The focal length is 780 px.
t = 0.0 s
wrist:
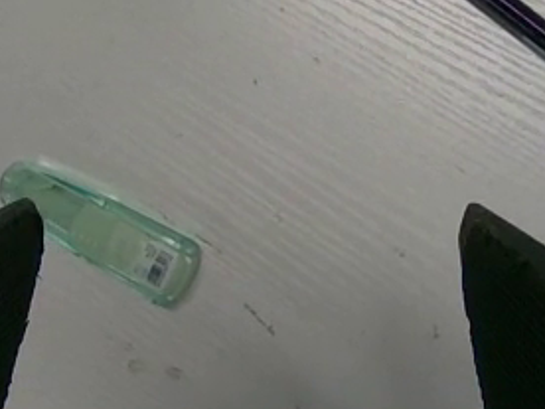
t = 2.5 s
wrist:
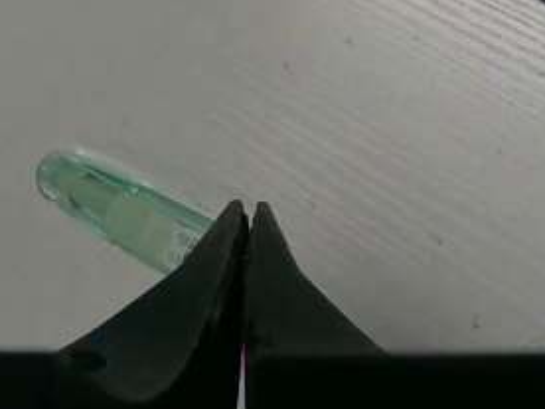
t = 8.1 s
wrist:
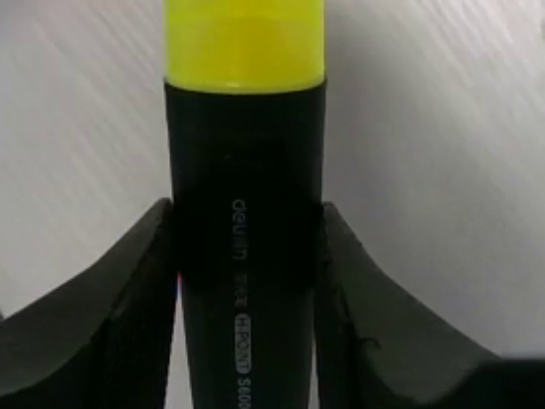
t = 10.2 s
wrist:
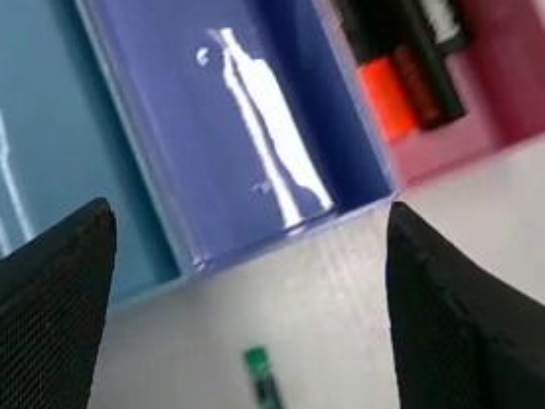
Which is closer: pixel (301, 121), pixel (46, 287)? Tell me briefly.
Pixel (46, 287), it seems.
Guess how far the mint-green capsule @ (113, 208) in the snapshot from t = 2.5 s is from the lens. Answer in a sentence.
That's 29.9 cm.
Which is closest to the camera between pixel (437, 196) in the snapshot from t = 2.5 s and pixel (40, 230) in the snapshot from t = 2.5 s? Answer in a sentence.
Pixel (437, 196) in the snapshot from t = 2.5 s is closer.
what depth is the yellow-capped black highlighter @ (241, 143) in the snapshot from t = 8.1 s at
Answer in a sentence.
The camera is 12.4 cm from the yellow-capped black highlighter @ (241, 143) in the snapshot from t = 8.1 s.
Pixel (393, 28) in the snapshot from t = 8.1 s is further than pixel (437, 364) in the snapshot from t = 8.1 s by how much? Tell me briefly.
14.6 cm farther.
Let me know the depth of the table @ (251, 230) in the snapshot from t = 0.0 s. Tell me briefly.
Estimated at 29.5 cm.
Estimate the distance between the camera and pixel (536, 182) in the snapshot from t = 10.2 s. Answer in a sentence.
It's about 33.5 cm away.
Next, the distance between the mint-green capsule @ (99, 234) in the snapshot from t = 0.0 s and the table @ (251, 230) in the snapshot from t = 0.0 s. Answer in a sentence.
The distance is about 5.8 cm.
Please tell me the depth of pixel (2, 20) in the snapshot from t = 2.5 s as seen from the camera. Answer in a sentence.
The depth is 31.9 cm.
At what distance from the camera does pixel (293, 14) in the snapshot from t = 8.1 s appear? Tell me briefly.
11.9 cm.
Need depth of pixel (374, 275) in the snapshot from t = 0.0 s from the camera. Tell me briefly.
Close to 28.7 cm.
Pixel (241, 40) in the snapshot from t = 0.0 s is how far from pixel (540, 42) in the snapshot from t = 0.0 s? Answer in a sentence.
They're about 10.9 cm apart.
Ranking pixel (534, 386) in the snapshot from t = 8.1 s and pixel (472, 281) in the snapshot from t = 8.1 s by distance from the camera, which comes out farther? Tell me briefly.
Pixel (472, 281) in the snapshot from t = 8.1 s.
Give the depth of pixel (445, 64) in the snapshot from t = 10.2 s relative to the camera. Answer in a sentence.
The depth is 31.1 cm.
